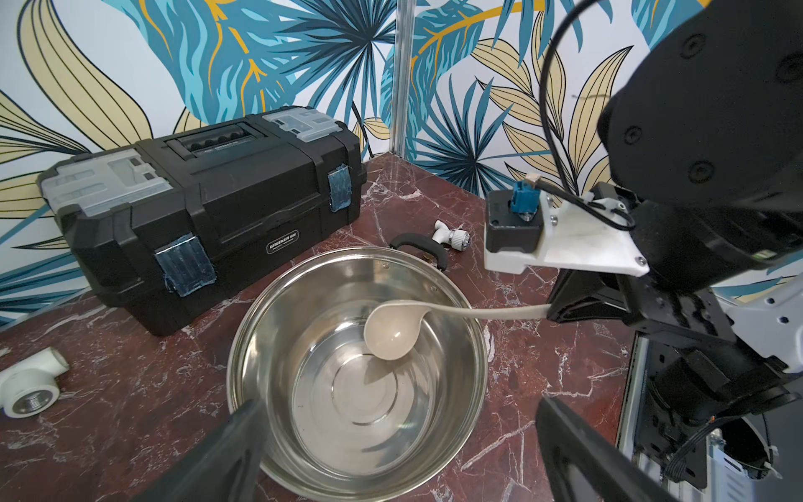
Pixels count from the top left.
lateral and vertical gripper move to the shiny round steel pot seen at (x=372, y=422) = left 0.035 m and down 0.249 m
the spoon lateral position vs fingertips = left 0.009 m
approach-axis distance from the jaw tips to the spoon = 0.241 m
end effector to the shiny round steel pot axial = 0.159 m
